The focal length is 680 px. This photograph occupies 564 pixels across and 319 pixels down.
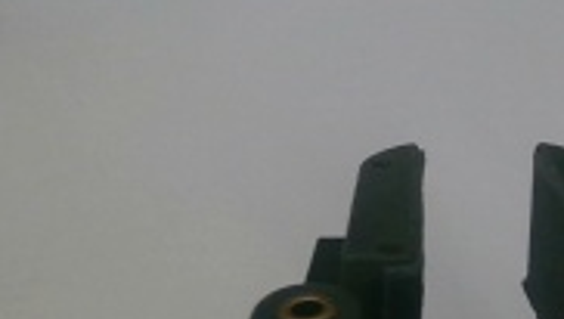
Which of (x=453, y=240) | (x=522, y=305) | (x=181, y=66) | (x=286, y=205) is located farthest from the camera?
(x=181, y=66)

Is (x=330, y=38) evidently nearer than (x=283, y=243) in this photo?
No

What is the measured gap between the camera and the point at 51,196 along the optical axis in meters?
0.305

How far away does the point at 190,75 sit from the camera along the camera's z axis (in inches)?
13.62

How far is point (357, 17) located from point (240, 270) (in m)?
0.164

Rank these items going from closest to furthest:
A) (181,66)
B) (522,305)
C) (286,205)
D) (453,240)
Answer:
(522,305), (453,240), (286,205), (181,66)

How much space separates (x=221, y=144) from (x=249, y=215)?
0.043 meters

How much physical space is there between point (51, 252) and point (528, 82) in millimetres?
228

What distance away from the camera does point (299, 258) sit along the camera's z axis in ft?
0.893

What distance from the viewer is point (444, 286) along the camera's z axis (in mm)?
257

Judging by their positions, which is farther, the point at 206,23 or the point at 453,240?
the point at 206,23

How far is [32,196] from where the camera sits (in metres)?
0.306

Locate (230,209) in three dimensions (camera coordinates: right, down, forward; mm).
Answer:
(-20, 21, 292)

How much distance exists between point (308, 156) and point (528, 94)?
0.113 m

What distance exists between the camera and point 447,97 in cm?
32.1

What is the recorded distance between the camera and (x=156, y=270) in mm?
275

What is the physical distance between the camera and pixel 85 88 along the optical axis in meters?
0.346

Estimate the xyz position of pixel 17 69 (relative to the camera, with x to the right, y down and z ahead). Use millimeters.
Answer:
(-127, -44, 359)

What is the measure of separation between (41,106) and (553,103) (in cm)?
24.4

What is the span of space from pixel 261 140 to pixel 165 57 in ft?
0.256

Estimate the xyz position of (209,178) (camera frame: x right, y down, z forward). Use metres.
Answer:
(-0.030, 0.008, 0.303)

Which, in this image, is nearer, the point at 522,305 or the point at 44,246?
the point at 522,305

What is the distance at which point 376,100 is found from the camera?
1.062ft
